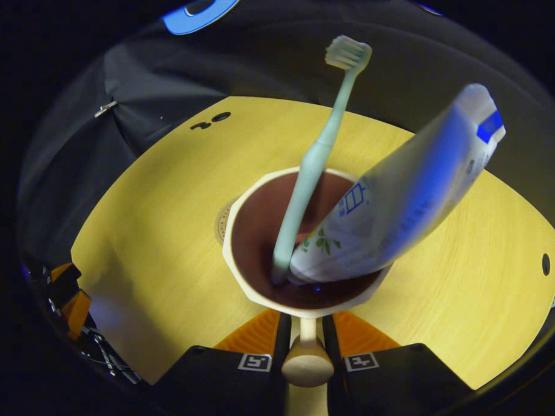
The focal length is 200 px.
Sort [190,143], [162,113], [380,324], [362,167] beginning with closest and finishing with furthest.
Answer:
[380,324], [362,167], [190,143], [162,113]

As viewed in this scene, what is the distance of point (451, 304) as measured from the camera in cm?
12.2

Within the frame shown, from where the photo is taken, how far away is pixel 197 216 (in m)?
0.275

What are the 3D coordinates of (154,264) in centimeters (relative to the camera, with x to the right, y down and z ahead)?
(-19.1, 9.2, 24.2)

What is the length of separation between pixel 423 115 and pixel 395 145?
0.295ft

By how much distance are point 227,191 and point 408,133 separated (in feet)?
1.149

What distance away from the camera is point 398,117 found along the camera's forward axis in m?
0.279

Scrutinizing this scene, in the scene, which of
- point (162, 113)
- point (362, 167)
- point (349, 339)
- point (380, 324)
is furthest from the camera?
point (162, 113)

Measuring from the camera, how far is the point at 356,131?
1.029ft

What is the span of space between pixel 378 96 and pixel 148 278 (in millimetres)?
510

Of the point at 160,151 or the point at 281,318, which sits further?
the point at 160,151

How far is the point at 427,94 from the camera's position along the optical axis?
184 mm

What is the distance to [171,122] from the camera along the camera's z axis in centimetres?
68.8

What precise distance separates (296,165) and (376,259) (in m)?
0.247

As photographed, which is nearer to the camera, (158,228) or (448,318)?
(448,318)

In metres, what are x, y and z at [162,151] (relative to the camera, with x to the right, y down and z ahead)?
(-0.314, -0.172, 0.439)

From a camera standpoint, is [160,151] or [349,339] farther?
[160,151]

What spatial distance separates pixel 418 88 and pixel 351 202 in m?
0.305

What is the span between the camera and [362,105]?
1.029ft

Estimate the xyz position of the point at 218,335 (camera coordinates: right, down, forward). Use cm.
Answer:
(-7.3, 15.9, 16.7)

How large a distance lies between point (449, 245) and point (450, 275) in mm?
44

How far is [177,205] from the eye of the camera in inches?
11.81

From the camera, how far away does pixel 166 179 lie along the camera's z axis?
353 millimetres
